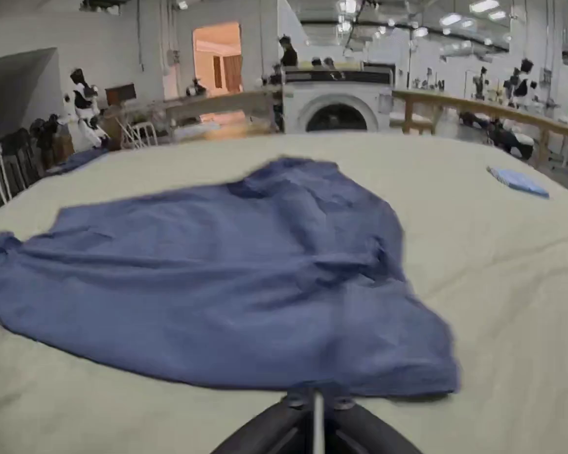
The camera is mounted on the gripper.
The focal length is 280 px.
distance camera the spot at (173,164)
It's 0.738 m away.
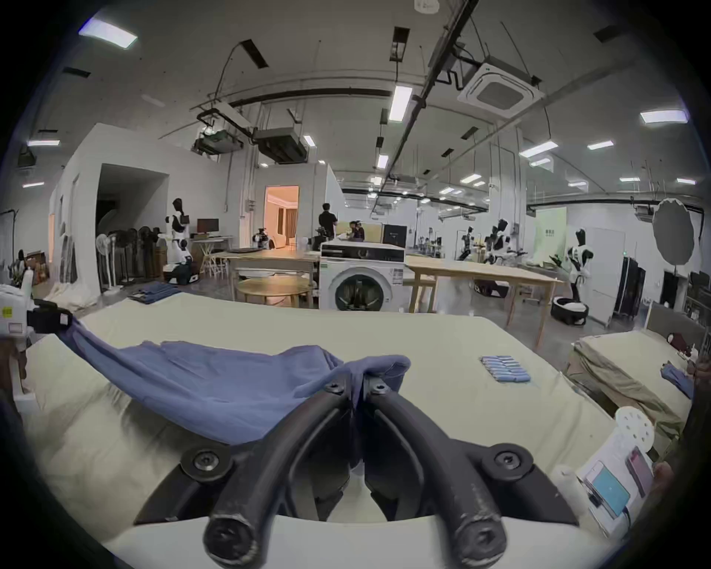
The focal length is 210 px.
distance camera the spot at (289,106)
It's 5.015 m away.
